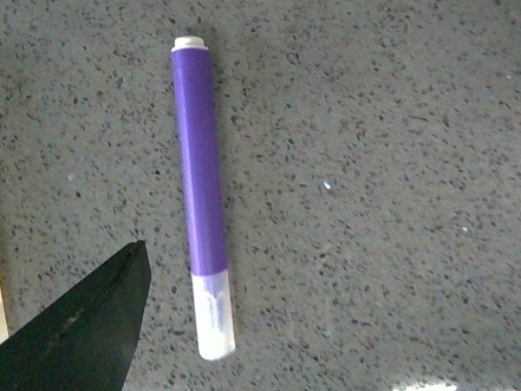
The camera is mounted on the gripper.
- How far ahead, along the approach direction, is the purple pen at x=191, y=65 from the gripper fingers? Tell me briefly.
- The approach depth from the fingertips to the purple pen at x=191, y=65 is about 105 millimeters.
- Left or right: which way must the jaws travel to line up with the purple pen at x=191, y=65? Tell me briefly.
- With the gripper as reference, the purple pen at x=191, y=65 sits to the left.
